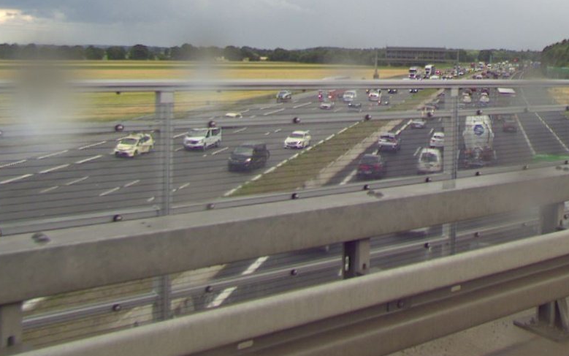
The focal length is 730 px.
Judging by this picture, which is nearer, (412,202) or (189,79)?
(189,79)

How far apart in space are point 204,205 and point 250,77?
4203 centimetres

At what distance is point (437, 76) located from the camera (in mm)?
4496

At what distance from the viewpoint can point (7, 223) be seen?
40.3m

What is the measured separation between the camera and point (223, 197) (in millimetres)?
42974

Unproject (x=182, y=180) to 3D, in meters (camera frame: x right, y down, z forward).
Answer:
(-6.98, 0.07, 53.23)

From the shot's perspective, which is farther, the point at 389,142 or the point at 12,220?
the point at 389,142

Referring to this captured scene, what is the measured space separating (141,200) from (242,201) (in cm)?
765

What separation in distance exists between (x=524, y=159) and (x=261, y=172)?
52193mm

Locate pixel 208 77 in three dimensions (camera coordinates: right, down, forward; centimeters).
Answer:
(-37, -48, 369)

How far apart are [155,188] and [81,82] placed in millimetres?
47415

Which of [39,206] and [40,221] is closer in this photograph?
[40,221]

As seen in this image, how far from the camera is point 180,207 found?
4447 centimetres

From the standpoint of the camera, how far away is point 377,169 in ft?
170

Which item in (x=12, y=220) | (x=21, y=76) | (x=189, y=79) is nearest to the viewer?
(x=21, y=76)

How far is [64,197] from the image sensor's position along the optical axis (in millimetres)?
46827

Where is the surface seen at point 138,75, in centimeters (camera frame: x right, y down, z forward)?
(-67, -46, 345)

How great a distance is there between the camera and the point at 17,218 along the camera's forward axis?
41.6 meters

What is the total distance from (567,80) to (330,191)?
4192 centimetres

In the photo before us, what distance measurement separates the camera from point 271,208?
3856 centimetres

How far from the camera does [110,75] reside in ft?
11.1

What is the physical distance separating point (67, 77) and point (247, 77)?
88 cm

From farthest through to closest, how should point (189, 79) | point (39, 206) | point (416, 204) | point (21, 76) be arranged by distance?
point (39, 206)
point (416, 204)
point (189, 79)
point (21, 76)
